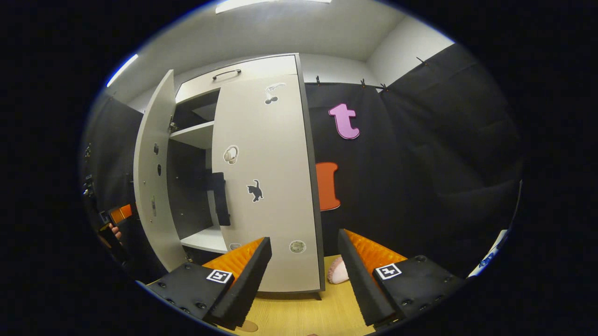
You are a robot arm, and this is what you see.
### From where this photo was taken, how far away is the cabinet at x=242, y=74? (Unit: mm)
385 mm.

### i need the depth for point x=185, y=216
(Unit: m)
0.454 m.

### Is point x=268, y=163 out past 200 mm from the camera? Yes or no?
Yes.

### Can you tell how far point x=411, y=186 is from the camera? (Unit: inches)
31.3 in.

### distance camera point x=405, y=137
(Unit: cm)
79.6 cm.

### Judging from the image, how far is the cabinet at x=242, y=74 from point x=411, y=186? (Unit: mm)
1128 mm.

